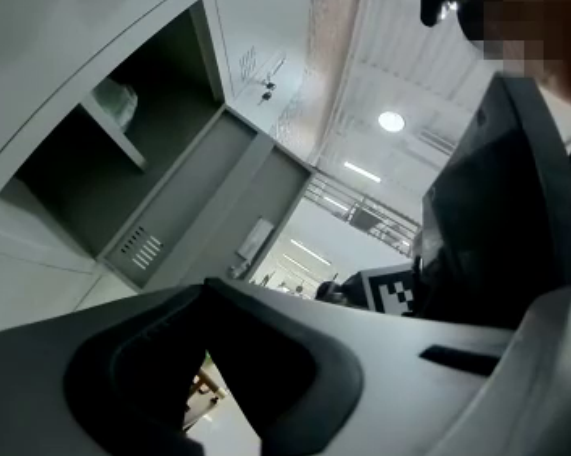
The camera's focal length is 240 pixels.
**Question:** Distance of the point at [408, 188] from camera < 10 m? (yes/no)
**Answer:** Yes

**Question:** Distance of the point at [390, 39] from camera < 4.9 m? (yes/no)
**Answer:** Yes

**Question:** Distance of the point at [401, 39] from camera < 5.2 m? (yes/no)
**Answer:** Yes

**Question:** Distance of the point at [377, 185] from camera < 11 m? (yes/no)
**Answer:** Yes

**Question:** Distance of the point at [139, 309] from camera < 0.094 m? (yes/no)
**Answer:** Yes

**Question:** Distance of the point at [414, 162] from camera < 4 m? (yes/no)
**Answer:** No

